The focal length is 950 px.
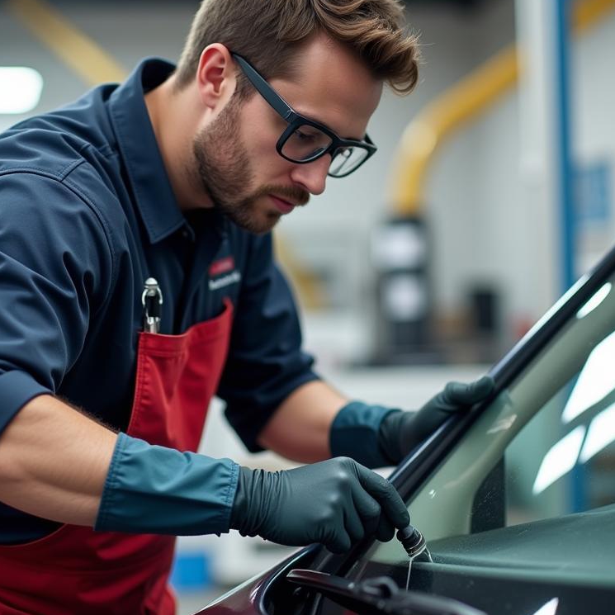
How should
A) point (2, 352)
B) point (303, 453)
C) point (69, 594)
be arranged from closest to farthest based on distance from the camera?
point (2, 352) < point (69, 594) < point (303, 453)

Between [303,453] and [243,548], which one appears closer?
[303,453]

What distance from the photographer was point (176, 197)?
1.35 meters

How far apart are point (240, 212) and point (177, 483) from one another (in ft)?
1.60

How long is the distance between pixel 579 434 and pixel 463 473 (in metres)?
0.16

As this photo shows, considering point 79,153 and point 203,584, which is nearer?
point 79,153

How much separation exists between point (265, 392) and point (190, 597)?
2.45 metres

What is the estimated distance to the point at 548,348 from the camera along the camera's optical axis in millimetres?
1246

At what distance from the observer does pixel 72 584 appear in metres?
1.21

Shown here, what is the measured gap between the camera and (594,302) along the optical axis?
1.25m

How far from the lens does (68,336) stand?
3.54 ft

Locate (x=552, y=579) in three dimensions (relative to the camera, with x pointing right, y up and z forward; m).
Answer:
(0.23, -0.25, 0.88)

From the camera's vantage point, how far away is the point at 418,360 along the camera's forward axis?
5341mm

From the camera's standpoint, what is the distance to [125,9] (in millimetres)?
9302

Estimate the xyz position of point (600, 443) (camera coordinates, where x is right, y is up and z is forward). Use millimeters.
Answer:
(370, -172, 1206)

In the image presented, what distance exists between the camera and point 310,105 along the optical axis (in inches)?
48.3

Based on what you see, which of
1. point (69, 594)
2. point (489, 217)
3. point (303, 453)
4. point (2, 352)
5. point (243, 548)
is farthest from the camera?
point (489, 217)

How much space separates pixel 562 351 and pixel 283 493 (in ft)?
1.48

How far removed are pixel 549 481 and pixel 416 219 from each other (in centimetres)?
519

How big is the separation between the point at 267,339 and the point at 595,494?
2.12ft

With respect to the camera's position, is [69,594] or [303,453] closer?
[69,594]

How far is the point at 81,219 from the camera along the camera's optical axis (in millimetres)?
1114

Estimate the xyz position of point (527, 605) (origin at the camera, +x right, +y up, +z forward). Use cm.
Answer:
(20, -27, 86)
